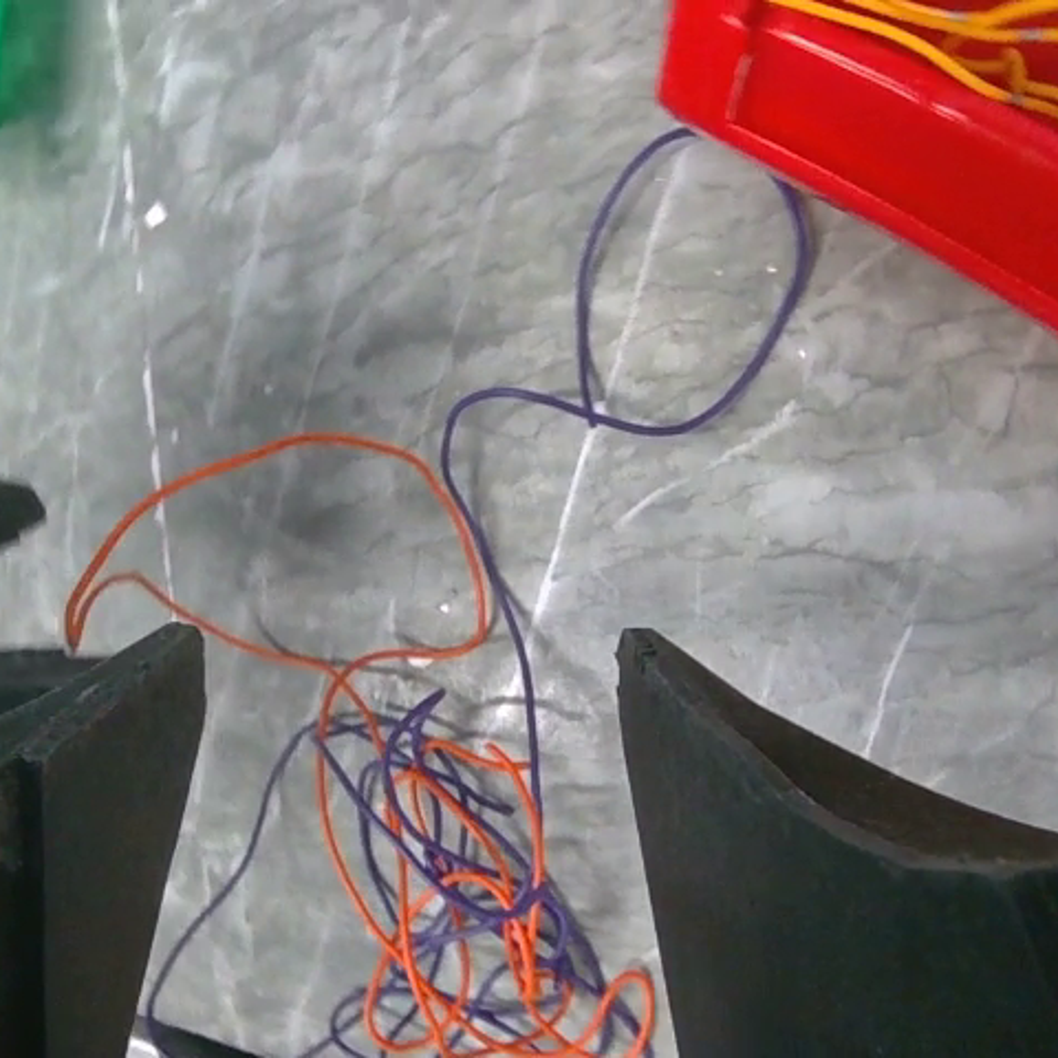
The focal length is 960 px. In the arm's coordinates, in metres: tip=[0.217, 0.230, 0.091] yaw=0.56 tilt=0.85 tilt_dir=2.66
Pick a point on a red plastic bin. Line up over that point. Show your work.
Red plastic bin: pixel (1052, 214)
Going straight down, the gripper lands at: (600, 555)
Gap right in the picture: about 0.083 m
Gap up in the picture: about 0.064 m
Picture right, in the arm's axes = (cos(yaw), sin(yaw)) = (cos(0.56), sin(0.56)) = (0.847, 0.531)
Picture up, in the arm's axes = (-sin(yaw), cos(yaw)) = (-0.531, 0.847)
Move = gap right * picture right + gap up * picture up = 0.083 * (0.847, 0.531) + 0.064 * (-0.531, 0.847) = (0.036, 0.098) m
Goal = tip + move = (0.217, 0.230) + (0.036, 0.098) = (0.253, 0.328) m
Distance to move = sqrt(0.036^2 + 0.098^2) = 0.104 m
Lined up already (within 0.02 m)? 0.104 >= 0.02, so no
